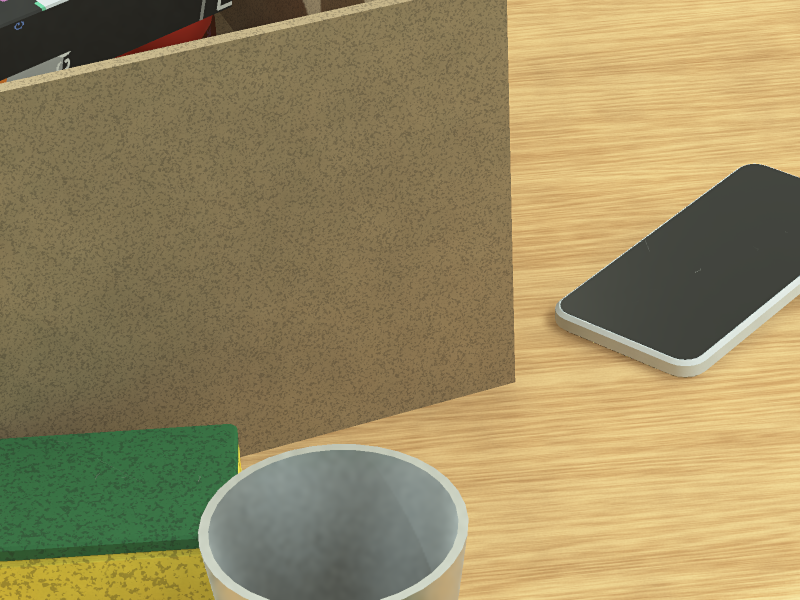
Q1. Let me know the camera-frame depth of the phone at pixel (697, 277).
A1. 99.8 cm

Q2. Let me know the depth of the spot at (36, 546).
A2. 82.5 cm

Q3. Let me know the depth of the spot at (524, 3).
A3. 121.9 cm

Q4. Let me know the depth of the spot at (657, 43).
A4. 117.9 cm

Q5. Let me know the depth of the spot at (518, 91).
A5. 114.7 cm

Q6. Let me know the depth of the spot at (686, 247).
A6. 101.6 cm

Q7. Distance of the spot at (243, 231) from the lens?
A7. 87.6 cm

